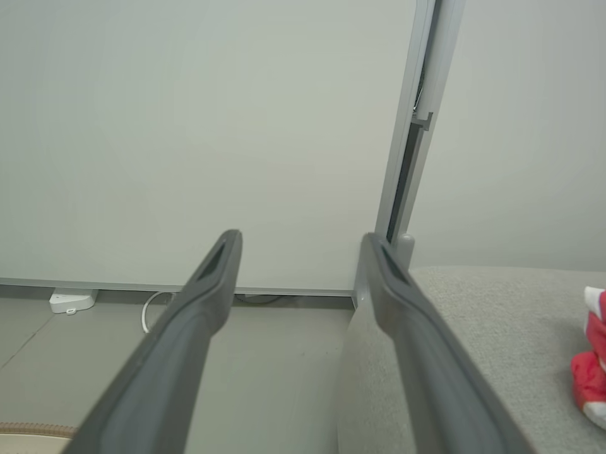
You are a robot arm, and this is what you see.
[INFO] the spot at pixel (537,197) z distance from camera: 25.3 in
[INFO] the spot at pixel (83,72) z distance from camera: 20.4 in
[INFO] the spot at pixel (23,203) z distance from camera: 24.7 in
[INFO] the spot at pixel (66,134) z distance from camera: 22.3 in
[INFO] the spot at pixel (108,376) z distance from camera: 23.5 in
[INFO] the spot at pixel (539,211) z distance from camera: 25.9 in
